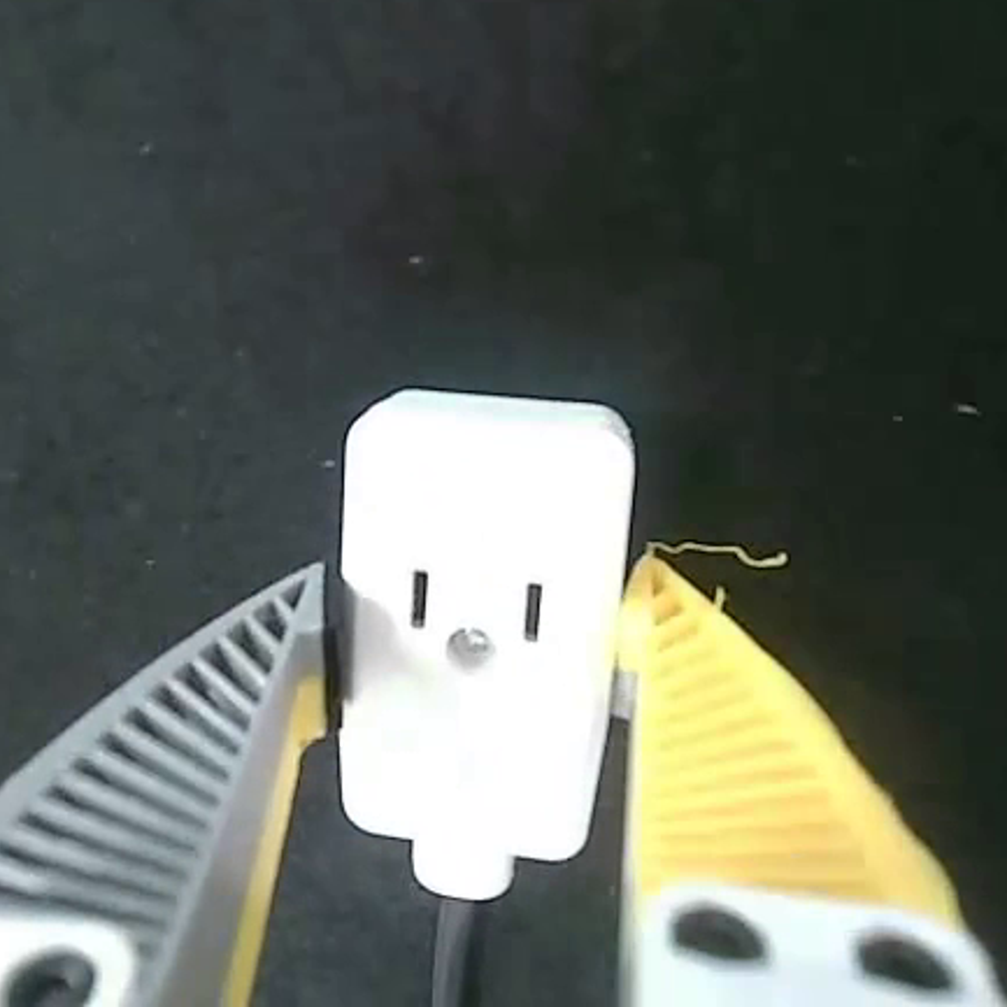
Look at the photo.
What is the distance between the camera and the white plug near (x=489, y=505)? 11.4 cm or so.
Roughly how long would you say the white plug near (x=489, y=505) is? Roughly 6.0 cm at its longest.
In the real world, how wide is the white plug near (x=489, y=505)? I'd say 2.9 cm.
